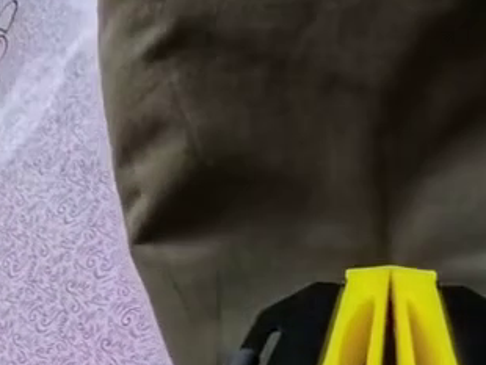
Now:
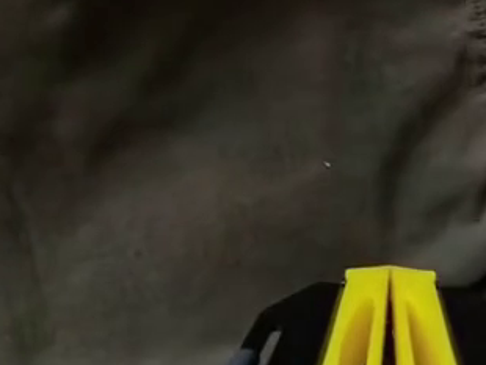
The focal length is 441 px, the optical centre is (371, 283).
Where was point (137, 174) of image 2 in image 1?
[485, 141]
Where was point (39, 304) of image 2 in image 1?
[380, 234]
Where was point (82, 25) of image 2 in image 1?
[458, 14]
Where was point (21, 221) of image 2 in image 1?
[378, 159]
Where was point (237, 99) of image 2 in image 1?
out of view
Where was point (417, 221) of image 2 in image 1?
out of view
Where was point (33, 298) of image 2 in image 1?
[375, 228]
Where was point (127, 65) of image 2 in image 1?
out of view
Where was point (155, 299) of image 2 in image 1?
out of view
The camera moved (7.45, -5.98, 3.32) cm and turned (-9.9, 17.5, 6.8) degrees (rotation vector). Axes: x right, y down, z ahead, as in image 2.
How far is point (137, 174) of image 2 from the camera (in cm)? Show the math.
Match in image 1: (485, 141)
Lens distortion: too large to triangulate
Depth by eye ~ 15.3 cm
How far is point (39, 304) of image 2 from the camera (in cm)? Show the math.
Match in image 1: (380, 234)
Lens distortion: too large to triangulate
Depth by eye ~ 14.7 cm
